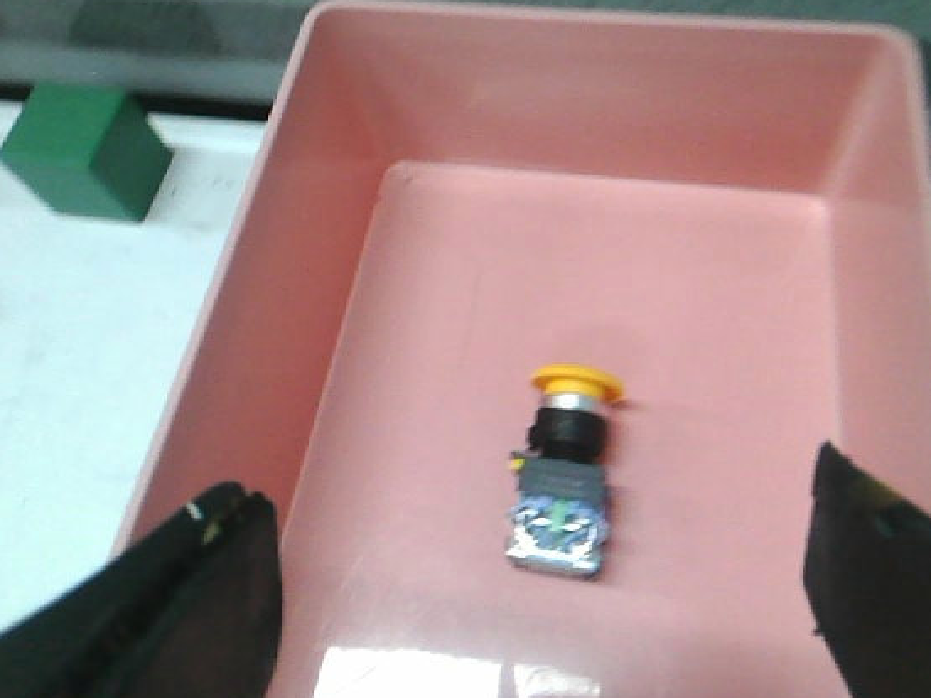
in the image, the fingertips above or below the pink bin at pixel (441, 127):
below
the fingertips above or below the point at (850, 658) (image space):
above
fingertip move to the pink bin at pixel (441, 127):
1.7 inches to the left, 0.5 inches up, 11.8 inches forward
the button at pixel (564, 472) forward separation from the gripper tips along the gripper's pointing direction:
6.7 inches
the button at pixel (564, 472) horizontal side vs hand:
right
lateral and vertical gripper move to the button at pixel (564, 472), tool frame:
0.5 inches to the right, 3.7 inches down
